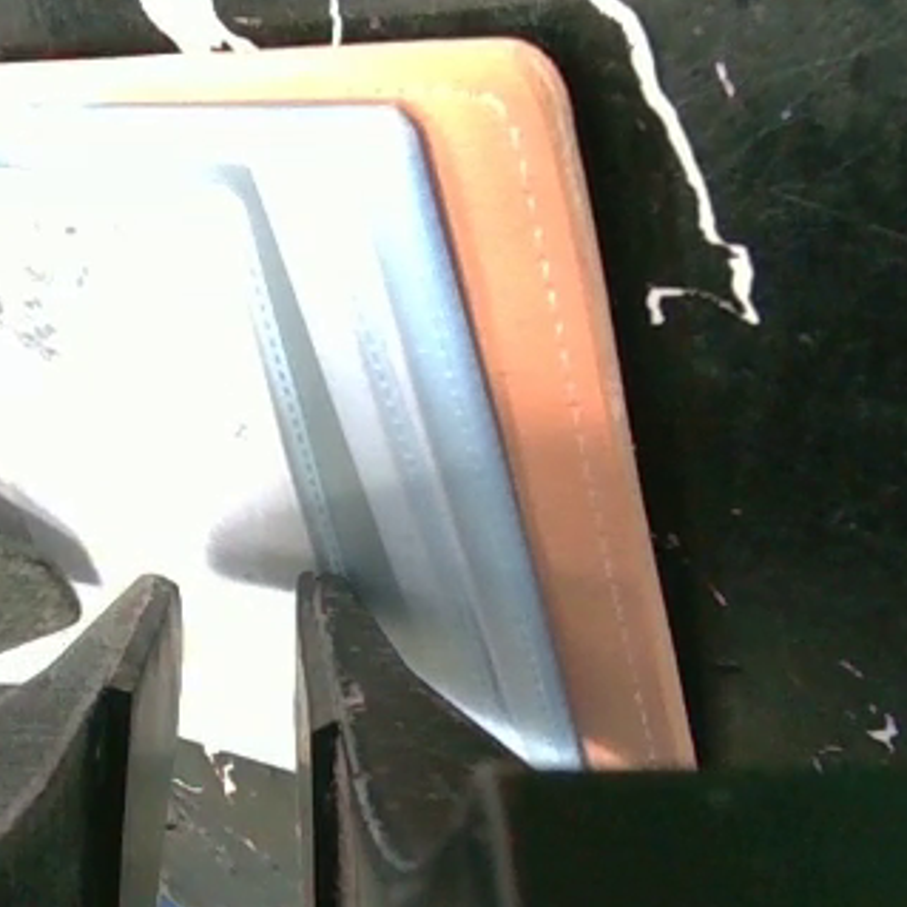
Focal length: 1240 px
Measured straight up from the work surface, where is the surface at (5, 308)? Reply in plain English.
Its height is 17 mm.
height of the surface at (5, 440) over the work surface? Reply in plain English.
Its height is 20 mm.
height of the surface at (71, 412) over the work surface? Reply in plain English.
Its height is 17 mm.
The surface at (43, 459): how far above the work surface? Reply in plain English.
Its height is 19 mm.
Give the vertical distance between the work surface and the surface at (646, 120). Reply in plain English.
Its height is 0 mm.
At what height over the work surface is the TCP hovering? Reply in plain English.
I'd estimate 18 mm.
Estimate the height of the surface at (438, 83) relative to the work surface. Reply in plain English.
It's 0 mm up.
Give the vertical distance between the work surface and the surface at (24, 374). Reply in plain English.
It's 18 mm up.
